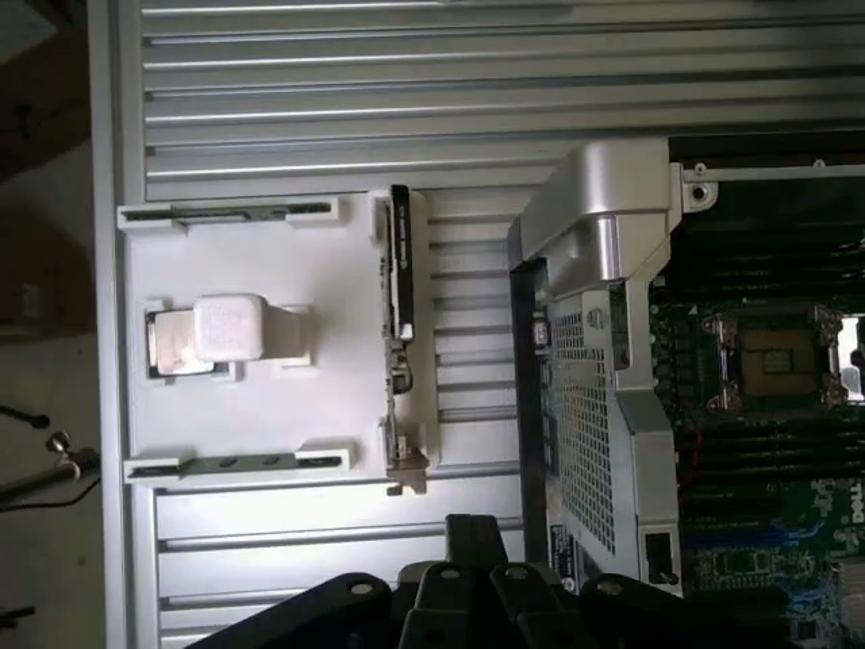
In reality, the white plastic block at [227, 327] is 3 cm wide.
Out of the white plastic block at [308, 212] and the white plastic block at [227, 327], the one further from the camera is the white plastic block at [308, 212].
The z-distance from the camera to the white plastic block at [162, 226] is 35 cm.
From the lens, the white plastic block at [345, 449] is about 34 cm away.
